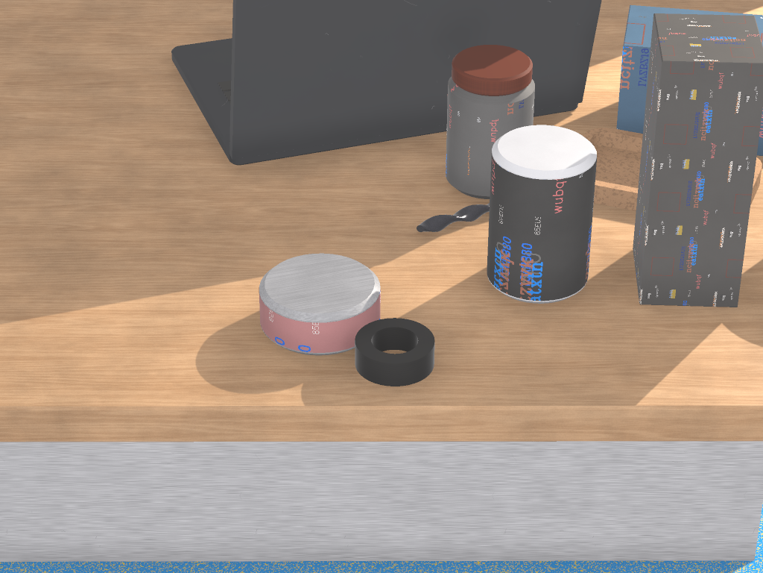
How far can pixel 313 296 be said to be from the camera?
1.316 metres

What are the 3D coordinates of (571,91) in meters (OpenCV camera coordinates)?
(0.160, -0.164, 1.603)

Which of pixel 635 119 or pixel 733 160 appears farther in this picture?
pixel 635 119

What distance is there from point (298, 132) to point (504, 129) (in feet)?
0.587

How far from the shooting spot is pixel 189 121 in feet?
5.261

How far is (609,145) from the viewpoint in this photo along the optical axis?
1562 mm

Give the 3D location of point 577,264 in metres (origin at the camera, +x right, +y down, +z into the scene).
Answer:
(0.140, -0.016, 1.362)

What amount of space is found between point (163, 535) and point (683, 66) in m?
1.150

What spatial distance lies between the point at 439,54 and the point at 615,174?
0.560 feet

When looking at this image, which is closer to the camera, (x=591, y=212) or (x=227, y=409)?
(x=227, y=409)

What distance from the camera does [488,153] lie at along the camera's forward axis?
146.8 centimetres

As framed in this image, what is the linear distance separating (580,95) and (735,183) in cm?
32.0

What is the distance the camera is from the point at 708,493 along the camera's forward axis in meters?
2.199

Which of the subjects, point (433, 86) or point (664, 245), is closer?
point (664, 245)

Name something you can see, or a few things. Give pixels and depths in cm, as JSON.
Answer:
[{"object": "jar", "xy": [484, 111], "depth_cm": 144.8}]

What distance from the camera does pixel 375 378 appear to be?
4.226 feet

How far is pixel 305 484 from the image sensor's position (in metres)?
2.188

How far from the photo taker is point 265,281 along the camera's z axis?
4.369 ft
